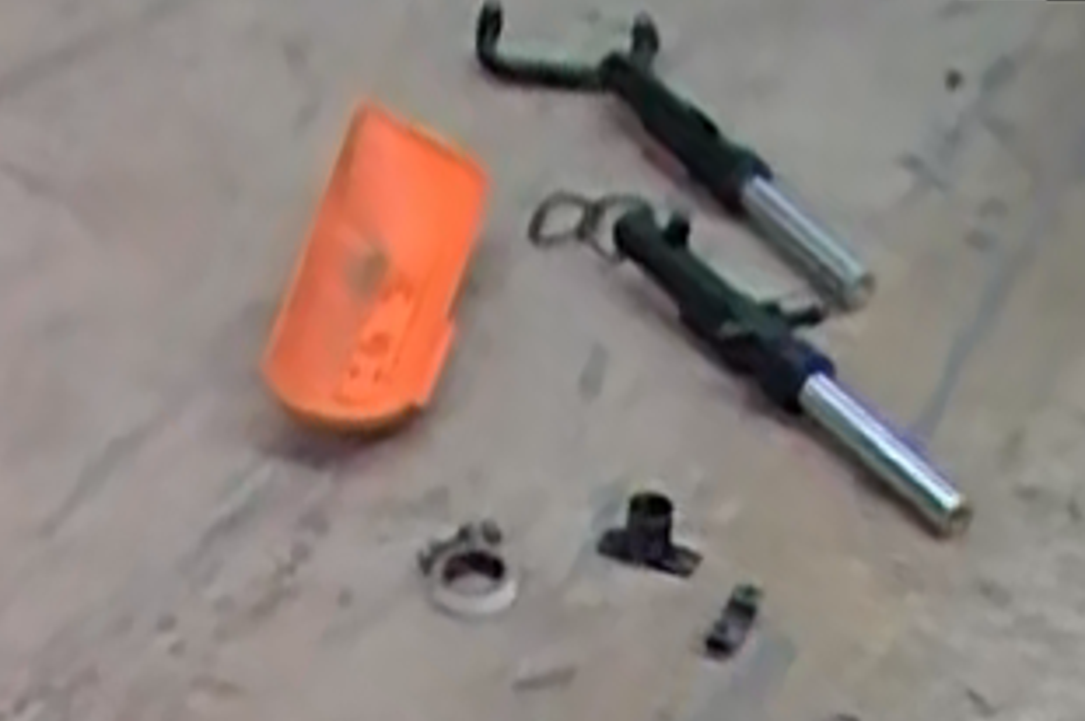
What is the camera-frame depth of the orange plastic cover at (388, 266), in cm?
126.9
